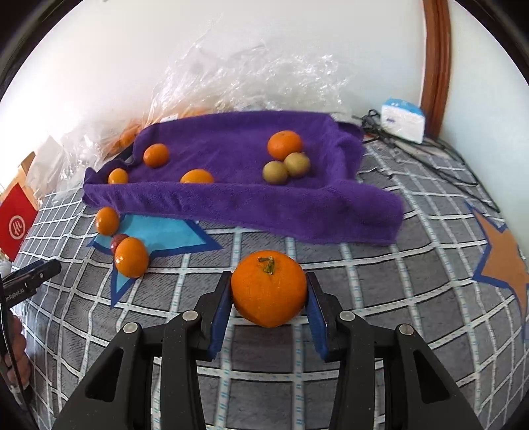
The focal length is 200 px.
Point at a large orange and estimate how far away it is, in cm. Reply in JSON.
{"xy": [268, 282], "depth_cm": 9.5}
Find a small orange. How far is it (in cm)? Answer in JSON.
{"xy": [285, 142], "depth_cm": 21.9}
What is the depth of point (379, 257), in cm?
14.0
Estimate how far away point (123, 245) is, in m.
0.138
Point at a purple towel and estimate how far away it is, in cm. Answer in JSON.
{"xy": [326, 206], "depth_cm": 14.2}
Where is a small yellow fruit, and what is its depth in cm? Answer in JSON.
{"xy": [296, 163], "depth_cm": 19.6}
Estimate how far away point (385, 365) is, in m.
0.059
